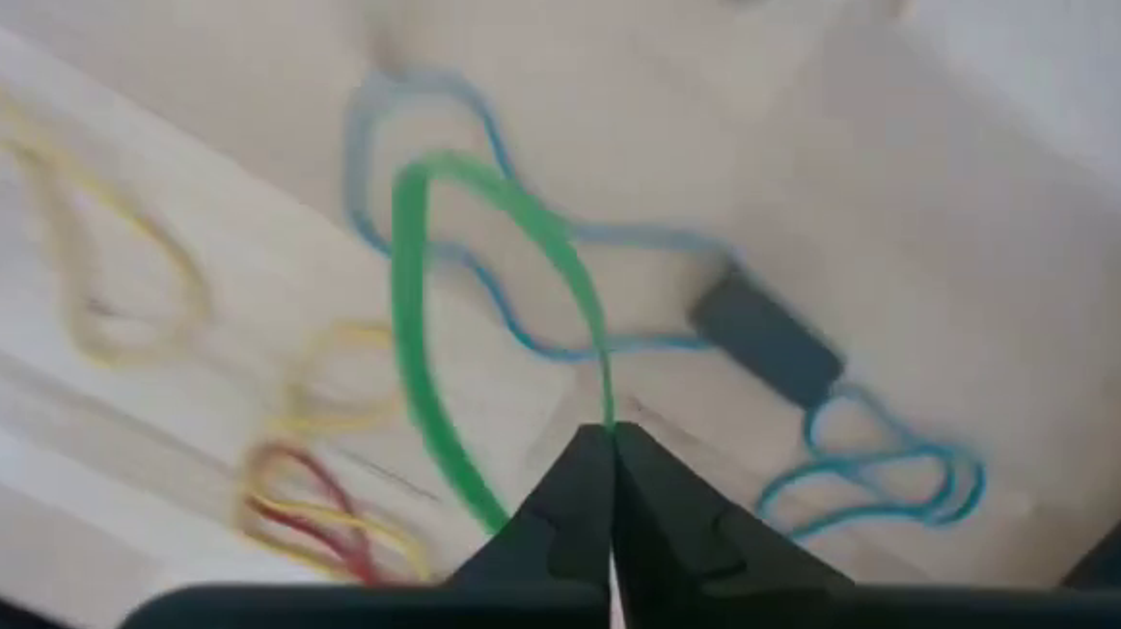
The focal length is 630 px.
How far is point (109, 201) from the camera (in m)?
0.19
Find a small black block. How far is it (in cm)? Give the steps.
Position in the image: (768, 342)
Edges: (746, 367), (792, 312)
Apparent span = √((792 − 746)² + (367 − 312)²) = 72 px
Physical span ≈ 2.4 cm
Depth = focal length × physical span / apparent span = 630 × 2.4 / 72 = 21.0 cm
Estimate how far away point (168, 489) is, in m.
0.22
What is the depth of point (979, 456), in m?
0.23
